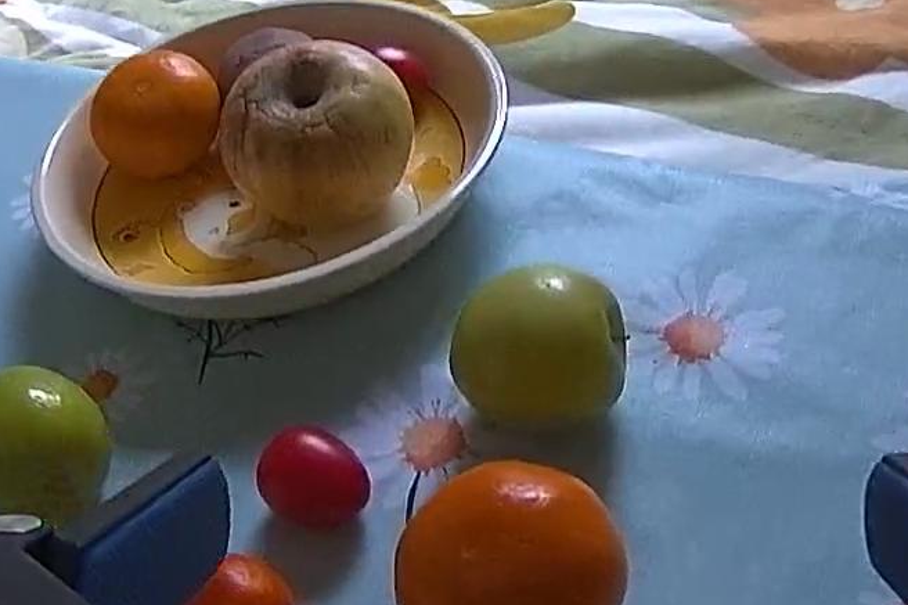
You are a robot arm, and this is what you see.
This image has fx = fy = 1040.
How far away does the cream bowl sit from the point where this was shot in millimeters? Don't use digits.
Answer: Four hundred forty-six millimetres
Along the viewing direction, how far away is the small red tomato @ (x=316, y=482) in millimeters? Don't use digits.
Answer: Two hundred ninety-seven millimetres
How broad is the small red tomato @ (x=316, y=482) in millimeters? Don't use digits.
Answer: Thirty-four millimetres
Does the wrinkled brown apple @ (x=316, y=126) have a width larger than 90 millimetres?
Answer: No
